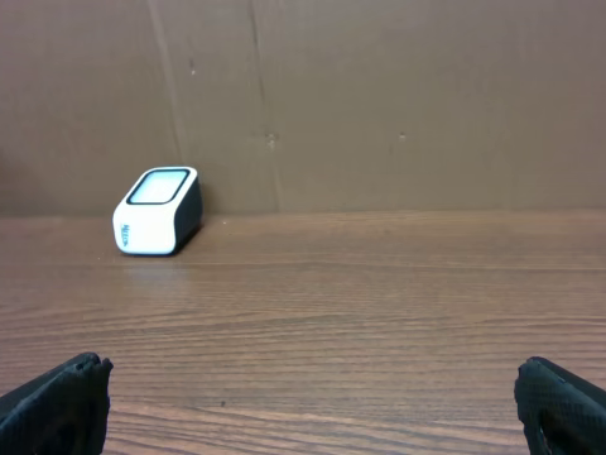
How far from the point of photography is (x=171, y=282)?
1.638ft

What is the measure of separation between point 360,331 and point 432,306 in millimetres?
81

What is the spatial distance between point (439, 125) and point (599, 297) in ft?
0.946

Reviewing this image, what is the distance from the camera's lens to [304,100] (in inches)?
22.79

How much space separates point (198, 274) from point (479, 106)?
426 mm

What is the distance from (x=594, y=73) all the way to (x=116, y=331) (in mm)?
636

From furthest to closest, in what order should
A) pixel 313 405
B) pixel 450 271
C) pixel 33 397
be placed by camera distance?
pixel 450 271
pixel 313 405
pixel 33 397

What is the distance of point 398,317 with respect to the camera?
0.396 metres

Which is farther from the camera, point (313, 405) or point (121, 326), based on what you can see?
point (121, 326)

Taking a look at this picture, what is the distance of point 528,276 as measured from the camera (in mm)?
434

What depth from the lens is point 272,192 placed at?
64.9cm

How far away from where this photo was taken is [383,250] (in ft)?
1.686

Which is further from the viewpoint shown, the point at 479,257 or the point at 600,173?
the point at 600,173

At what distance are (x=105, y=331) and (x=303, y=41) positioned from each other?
1.400ft

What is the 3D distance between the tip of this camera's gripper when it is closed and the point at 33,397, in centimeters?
5.6

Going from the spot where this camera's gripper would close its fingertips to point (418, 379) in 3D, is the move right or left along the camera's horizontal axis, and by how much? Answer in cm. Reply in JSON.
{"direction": "right", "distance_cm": 8.8}

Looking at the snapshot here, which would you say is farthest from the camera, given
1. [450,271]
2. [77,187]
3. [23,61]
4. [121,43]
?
[77,187]

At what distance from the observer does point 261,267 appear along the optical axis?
0.508 meters

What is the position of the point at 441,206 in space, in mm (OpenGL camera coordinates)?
(208, 31, -605)

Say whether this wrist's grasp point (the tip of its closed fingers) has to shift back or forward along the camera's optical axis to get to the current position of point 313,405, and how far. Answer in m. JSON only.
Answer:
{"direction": "forward", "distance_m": 0.219}

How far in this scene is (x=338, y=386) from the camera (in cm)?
32.8

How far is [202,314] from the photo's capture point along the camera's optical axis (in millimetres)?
434

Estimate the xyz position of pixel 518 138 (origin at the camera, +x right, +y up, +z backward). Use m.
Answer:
(0.295, 0.122, -0.544)

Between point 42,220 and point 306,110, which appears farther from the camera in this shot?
point 42,220

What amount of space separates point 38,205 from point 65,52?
0.283 m

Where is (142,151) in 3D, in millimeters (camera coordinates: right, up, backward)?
(-255, 122, -662)

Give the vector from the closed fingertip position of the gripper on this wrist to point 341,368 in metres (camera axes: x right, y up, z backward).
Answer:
(0.028, -0.084, -0.249)
